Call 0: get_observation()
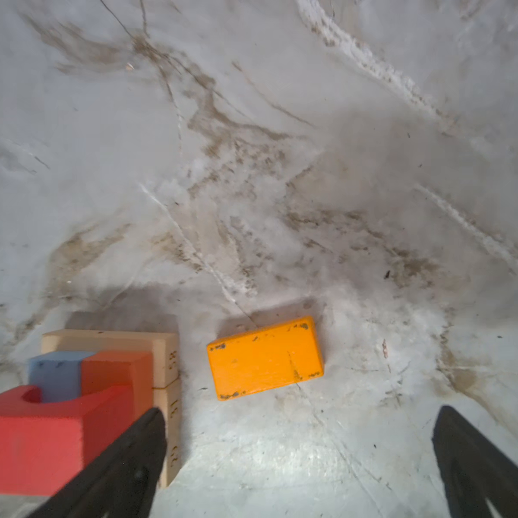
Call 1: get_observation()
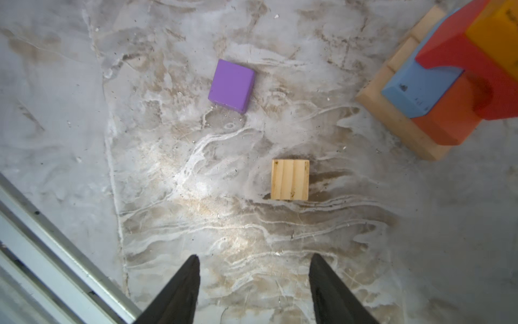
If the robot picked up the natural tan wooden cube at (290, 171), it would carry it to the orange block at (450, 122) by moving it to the right in the frame.
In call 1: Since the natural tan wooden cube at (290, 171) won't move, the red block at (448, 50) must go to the left in the image to meet it.
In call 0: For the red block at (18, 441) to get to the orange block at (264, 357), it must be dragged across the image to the right.
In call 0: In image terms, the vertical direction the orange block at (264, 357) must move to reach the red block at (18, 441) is down.
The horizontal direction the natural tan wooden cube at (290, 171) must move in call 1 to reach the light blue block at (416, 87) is right.
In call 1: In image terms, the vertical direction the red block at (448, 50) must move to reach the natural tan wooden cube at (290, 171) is down.
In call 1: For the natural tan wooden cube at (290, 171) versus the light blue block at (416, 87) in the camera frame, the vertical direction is down.
